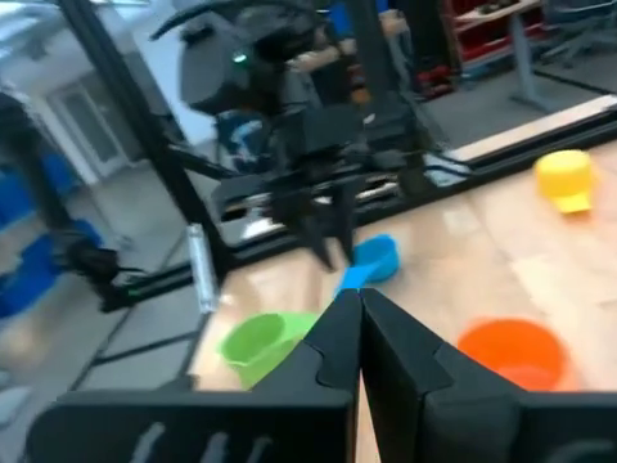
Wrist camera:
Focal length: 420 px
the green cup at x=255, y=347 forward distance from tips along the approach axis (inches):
12.0
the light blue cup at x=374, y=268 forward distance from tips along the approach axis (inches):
14.5
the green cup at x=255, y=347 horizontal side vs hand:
left
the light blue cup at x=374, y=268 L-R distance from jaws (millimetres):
right by 62
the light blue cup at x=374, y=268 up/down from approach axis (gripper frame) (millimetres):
down by 163
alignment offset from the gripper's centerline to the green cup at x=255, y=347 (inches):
left by 3.1 and down by 9.2
